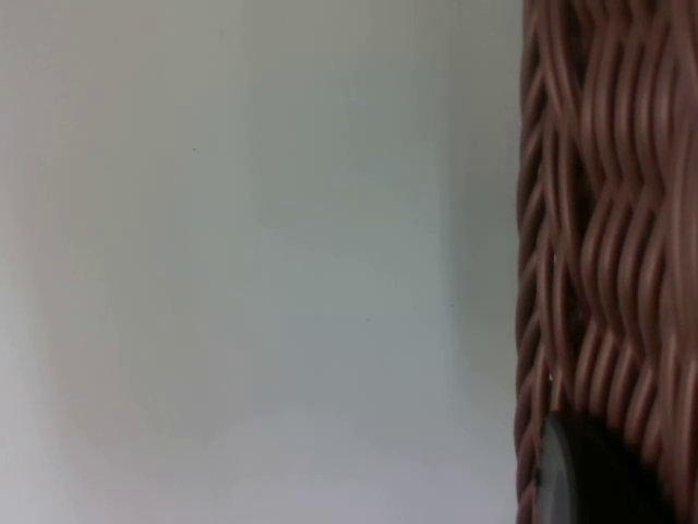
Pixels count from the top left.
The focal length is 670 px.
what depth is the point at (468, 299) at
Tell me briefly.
Somewhere near 307 millimeters.
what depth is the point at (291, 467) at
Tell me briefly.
Somewhere near 285 millimeters.
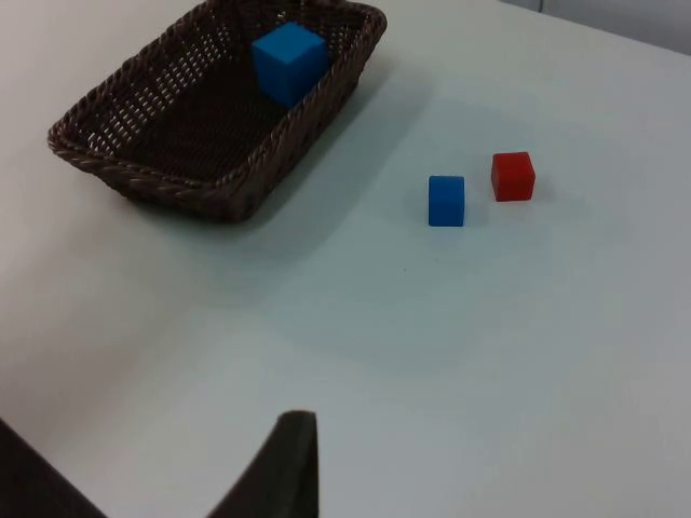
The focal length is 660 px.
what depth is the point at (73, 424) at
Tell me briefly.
Somewhere near 438 millimeters.
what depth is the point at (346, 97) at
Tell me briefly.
Somewhere near 629 millimeters.
